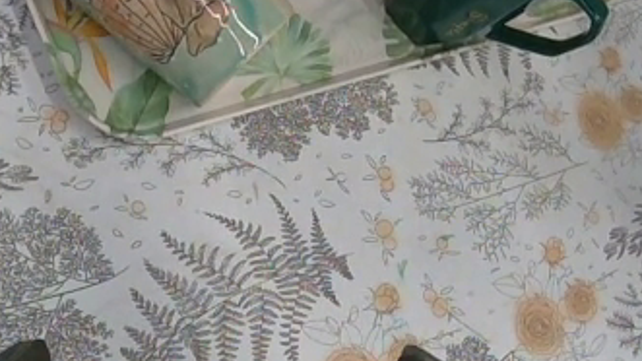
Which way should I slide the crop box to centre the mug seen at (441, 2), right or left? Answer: right
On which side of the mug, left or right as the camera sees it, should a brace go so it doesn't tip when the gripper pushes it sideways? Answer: right
